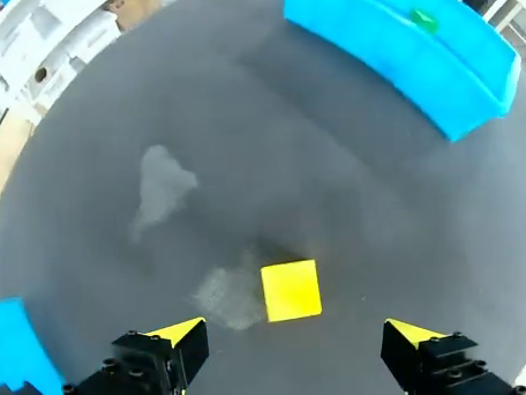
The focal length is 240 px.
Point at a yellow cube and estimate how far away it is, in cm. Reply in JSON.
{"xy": [291, 290], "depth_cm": 13.0}
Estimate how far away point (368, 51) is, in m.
0.16
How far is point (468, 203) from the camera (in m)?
0.18
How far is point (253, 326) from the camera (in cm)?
15.7
